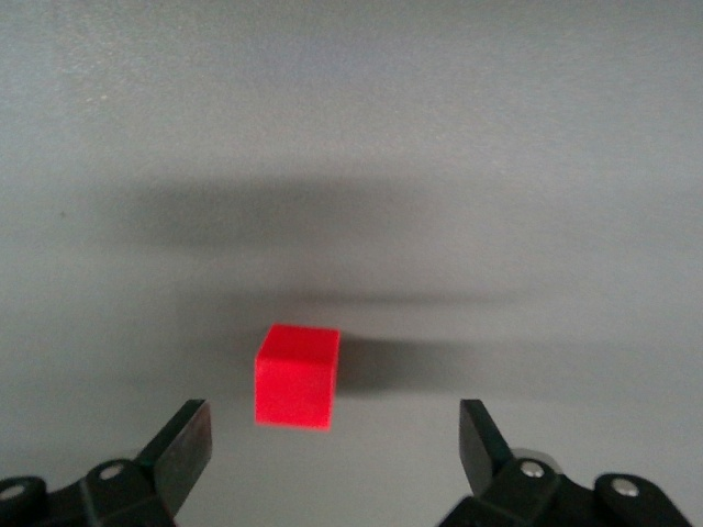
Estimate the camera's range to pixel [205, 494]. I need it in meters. 0.254 meters
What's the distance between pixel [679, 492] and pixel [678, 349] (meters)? 0.094 meters
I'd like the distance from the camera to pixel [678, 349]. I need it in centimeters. 21.8 centimeters
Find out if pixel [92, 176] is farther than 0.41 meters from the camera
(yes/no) No
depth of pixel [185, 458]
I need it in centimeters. 12.9 centimeters
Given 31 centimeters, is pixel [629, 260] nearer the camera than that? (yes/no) Yes
